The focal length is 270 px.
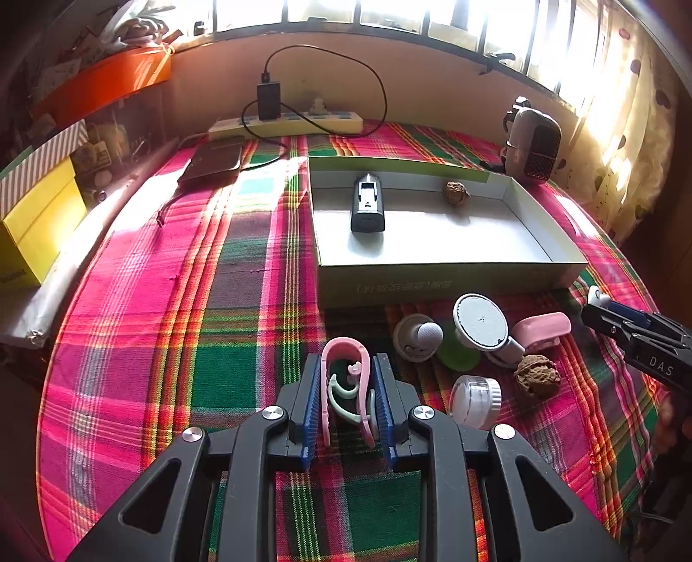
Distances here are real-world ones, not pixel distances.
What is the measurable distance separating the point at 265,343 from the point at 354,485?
0.09m

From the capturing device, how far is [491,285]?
0.553 feet

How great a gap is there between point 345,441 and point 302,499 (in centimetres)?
3.6

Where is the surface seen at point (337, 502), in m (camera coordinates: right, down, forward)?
(-0.004, 0.094, 0.093)

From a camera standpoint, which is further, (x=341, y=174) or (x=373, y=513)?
(x=341, y=174)

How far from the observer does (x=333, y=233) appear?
0.20 meters

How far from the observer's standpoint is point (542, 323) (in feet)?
0.46

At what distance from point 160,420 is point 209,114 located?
560 mm

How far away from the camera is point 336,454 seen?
4.28 inches

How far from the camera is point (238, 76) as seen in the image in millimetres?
360

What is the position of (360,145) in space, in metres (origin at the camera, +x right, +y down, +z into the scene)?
(0.021, -0.216, 0.345)

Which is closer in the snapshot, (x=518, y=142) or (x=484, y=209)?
(x=484, y=209)

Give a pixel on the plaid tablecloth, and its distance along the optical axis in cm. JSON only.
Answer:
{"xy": [216, 337], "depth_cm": 14.2}

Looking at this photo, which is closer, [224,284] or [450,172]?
[224,284]

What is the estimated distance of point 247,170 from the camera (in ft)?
0.90

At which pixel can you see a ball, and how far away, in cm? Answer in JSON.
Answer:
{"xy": [430, 332], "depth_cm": 12.0}

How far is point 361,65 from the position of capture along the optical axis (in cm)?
38.2

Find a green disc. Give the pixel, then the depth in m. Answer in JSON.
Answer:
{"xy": [459, 357], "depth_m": 0.139}

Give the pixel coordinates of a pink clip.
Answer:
[346, 381]

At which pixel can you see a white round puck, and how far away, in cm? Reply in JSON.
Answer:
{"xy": [481, 320], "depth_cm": 12.4}

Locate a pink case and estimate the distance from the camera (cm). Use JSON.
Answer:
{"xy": [543, 331], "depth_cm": 13.6}

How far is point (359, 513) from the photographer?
9.0 centimetres

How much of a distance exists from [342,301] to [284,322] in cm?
3.6
